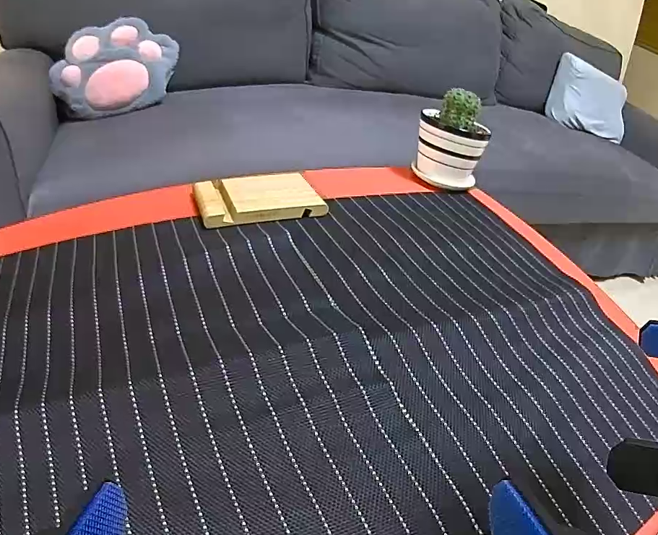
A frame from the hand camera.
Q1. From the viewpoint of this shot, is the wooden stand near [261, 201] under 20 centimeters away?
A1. no

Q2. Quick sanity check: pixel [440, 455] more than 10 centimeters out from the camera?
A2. yes

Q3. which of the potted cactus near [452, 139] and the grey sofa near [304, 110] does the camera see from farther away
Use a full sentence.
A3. Of the potted cactus near [452, 139] and the grey sofa near [304, 110], the camera is farther from the grey sofa.

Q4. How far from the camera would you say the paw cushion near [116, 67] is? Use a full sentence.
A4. The paw cushion near [116, 67] sits 79.6 centimeters from the camera.

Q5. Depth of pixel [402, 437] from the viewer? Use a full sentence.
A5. Pixel [402, 437] appears at a camera distance of 25.6 centimeters.

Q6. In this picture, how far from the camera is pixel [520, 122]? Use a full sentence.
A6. From the viewpoint of this photo, pixel [520, 122] is 120.5 centimeters away.

